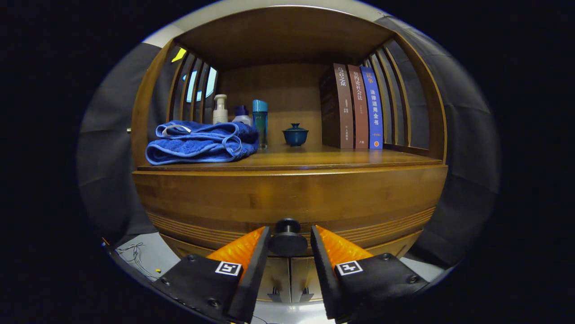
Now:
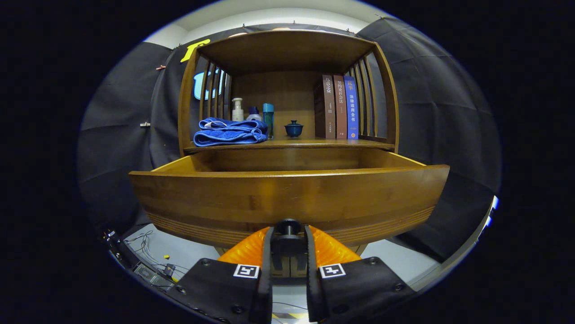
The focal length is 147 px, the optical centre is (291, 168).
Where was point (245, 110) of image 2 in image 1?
[230, 110]
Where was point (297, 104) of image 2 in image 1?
[299, 103]
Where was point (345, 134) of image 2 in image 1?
[367, 143]
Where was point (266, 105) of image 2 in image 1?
[256, 102]
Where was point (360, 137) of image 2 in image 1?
[385, 146]
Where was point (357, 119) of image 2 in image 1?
[381, 121]
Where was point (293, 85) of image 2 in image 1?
[293, 79]
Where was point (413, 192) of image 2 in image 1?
moved
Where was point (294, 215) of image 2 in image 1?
moved
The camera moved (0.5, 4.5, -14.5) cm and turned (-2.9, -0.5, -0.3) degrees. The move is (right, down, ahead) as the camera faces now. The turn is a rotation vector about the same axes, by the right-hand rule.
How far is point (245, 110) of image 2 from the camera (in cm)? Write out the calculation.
Same point in image 1: (230, 110)
Lens distortion: too large to triangulate
Estimated depth ≈ 59.0 cm
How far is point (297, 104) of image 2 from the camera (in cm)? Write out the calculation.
Same point in image 1: (299, 103)
Lens distortion: too large to triangulate
Estimated depth ≈ 58.4 cm
